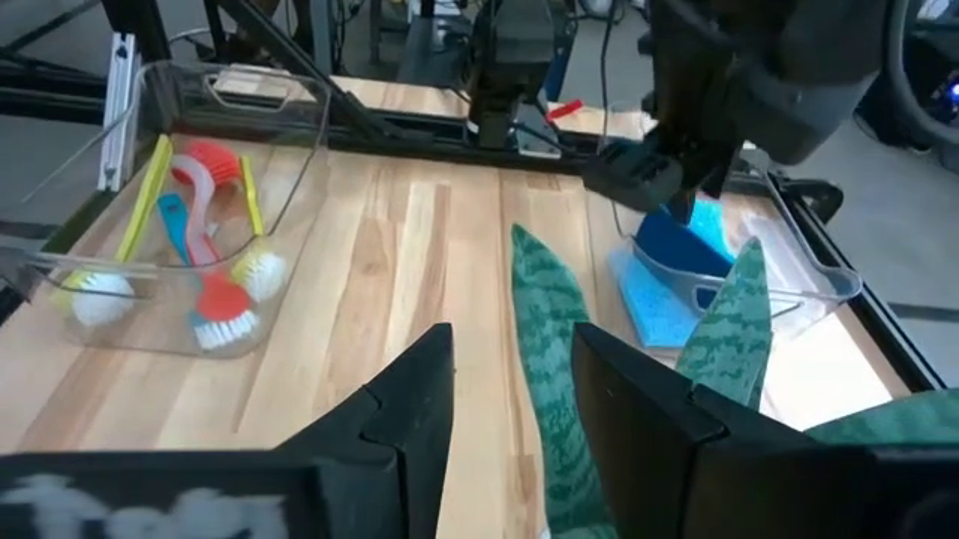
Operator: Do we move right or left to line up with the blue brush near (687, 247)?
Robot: Pretty sure it's right.
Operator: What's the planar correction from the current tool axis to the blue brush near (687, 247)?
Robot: The gripper should go 182 mm to the right and 87 mm down.
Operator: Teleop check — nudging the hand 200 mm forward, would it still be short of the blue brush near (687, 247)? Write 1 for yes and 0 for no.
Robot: 1
